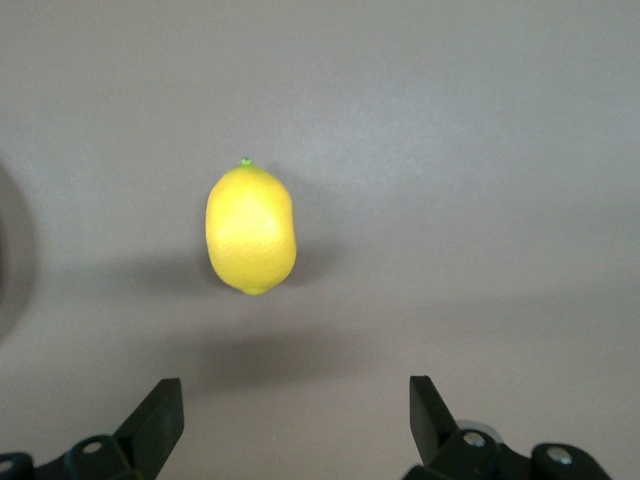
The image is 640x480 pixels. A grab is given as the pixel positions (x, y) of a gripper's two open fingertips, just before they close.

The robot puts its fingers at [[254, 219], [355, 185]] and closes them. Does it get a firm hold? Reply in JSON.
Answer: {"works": false, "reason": "finger_hits_object"}

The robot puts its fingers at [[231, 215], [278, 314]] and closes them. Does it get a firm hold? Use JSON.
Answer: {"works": false, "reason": "finger_hits_object"}

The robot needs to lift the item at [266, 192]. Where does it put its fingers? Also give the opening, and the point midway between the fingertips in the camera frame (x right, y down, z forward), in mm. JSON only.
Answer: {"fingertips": [[196, 228], [309, 221]], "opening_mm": 77, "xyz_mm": [-47, -11, 264]}

